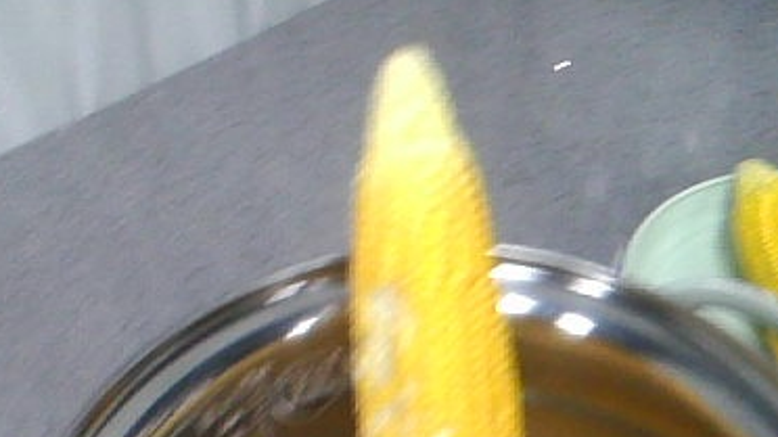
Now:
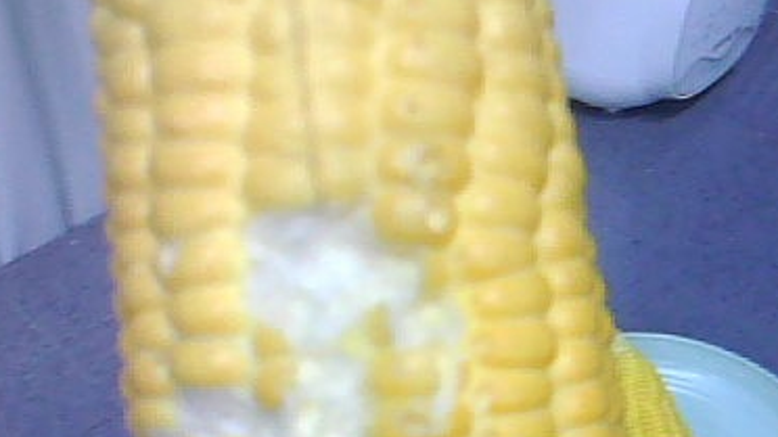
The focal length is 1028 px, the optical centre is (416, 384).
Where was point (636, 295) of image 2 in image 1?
[771, 142]
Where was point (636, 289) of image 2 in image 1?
[769, 137]
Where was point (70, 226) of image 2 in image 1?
[152, 83]
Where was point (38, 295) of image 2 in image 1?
[122, 148]
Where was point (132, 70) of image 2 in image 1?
moved
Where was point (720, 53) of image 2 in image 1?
out of view
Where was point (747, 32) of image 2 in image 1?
out of view
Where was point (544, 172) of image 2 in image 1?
moved
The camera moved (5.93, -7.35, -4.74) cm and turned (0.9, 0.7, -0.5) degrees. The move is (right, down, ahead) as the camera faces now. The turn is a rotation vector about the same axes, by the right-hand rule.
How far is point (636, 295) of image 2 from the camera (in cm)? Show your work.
Same point in image 1: (771, 142)
Lens distortion: small
Corrected for the turn = (771, 142) rotated by (-0.9, -0.7, 0.5) degrees = (758, 163)
Shift in y = 163 - 295 = -132 px
Pixels from centre = 163 - 384 = -221 px
Depth = (focal length × move down - pixels from centre × move ahead) / shift = (1028 × (-7.35) - (-221) × (-4.74)) / (-132) = (-7555.8 - 1047.54) / (-132) = -8603.34 / (-132) = 65.2 cm
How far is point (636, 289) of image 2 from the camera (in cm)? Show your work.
Same point in image 1: (769, 137)
Lens distortion: small
Corrected for the turn = (769, 137) rotated by (-0.9, -0.7, 0.5) degrees = (756, 158)
Shift in y = 158 - 289 = -131 px
Pixels from centre = 158 - 384 = -226 px
Depth = (focal length × move down - pixels from centre × move ahead) / shift = (1028 × (-7.35) - (-226) × (-4.74)) / (-131) = (-7555.8 - 1071.24) / (-131) = -8627.04 / (-131) = 65.9 cm
